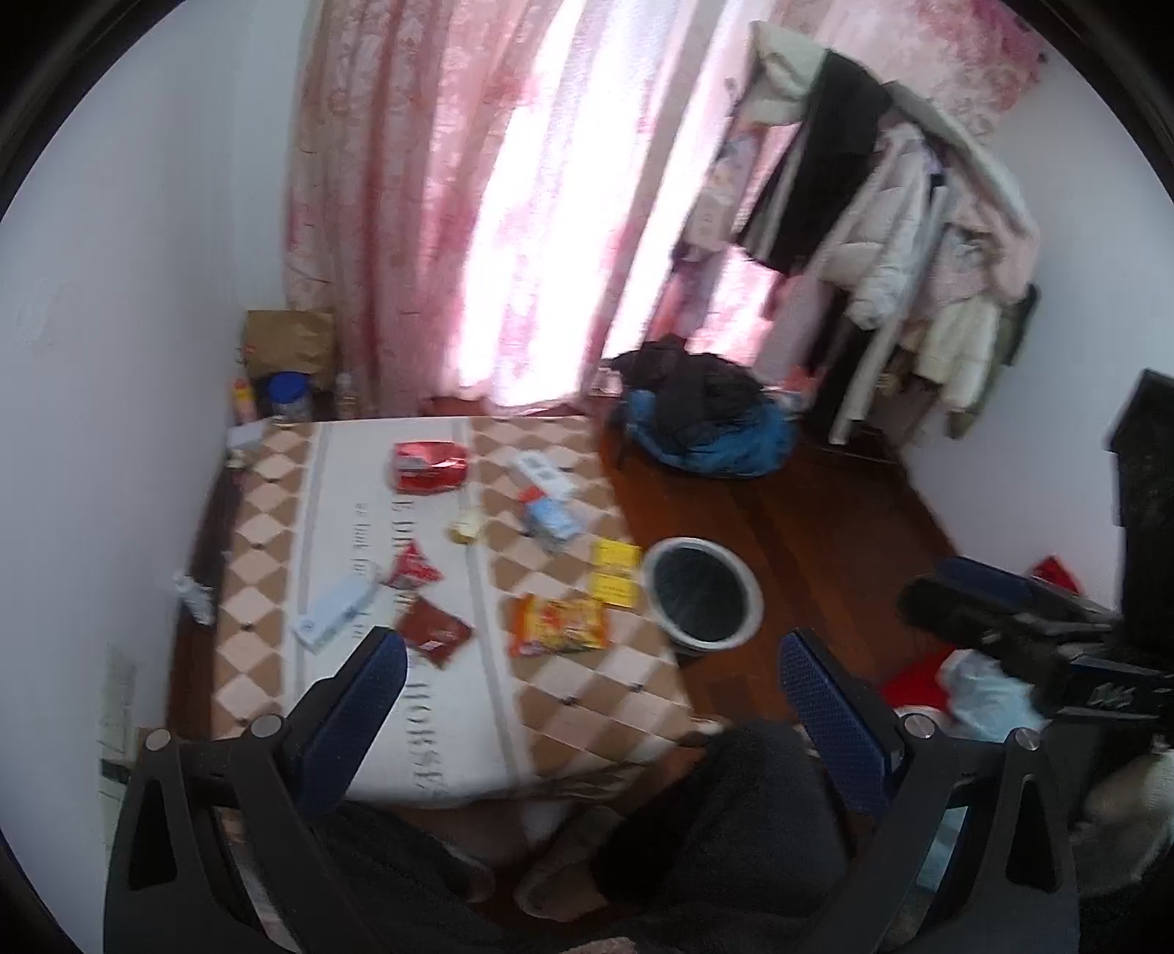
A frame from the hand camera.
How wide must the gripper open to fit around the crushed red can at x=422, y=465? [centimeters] Roughly 7 cm.
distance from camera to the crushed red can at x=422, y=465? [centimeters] About 56 cm from the camera.
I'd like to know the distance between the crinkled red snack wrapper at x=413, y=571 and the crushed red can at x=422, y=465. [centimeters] About 14 cm.
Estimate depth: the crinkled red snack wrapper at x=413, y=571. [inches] Maybe 20 in.
